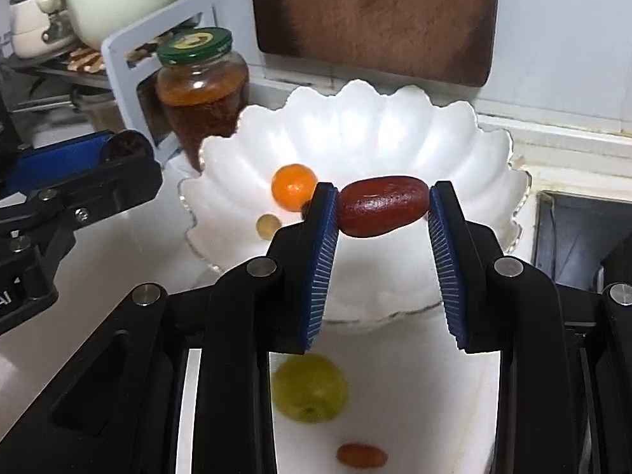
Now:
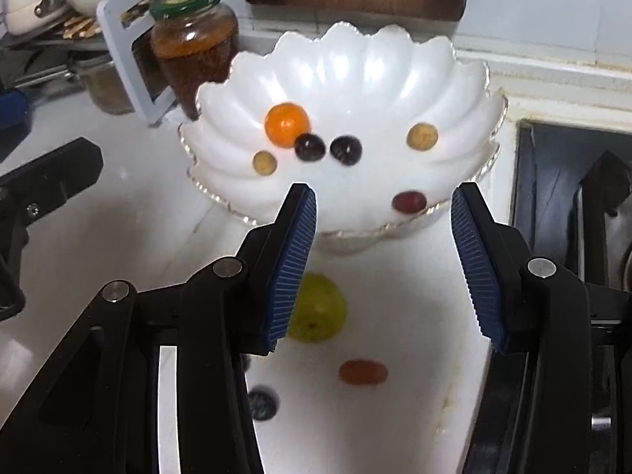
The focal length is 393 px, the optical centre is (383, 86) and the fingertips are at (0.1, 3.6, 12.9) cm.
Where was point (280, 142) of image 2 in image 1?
[287, 205]
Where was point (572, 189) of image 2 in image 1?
[593, 268]
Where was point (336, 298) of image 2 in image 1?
[338, 382]
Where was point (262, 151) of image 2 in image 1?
[268, 214]
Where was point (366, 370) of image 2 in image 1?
[365, 455]
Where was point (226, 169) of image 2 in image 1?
[228, 231]
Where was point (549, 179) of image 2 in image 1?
[568, 256]
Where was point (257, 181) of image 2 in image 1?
[260, 246]
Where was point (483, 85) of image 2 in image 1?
[505, 157]
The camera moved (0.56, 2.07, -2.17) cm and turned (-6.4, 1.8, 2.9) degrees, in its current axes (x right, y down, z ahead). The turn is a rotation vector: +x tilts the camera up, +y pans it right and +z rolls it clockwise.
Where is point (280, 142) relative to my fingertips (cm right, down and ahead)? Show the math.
Same point in image 1: (287, 205)
Lens distortion: too large to triangulate
Estimated depth ≈ 36.3 cm
Right of the camera ≈ -9.8 cm
Down from the camera ≈ 5.3 cm
From the fingertips = (right, down, depth) - fingertips = (-9.8, 5.3, 36.3) - (0.1, 3.6, 12.9) = (-9.9, 1.7, 23.4) cm
Would the fingertips close on that exact spot? no
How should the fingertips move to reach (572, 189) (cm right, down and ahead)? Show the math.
Same point in image 1: (593, 268)
Lens distortion: too large to triangulate
Estimated depth ≈ 31.3 cm
Right of the camera ≈ 16.9 cm
Down from the camera ≈ 9.1 cm
From the fingertips = (right, down, depth) - fingertips = (16.9, 9.1, 31.3) - (0.1, 3.6, 12.9) = (16.8, 5.5, 18.4) cm
Would the fingertips close on that exact spot? no
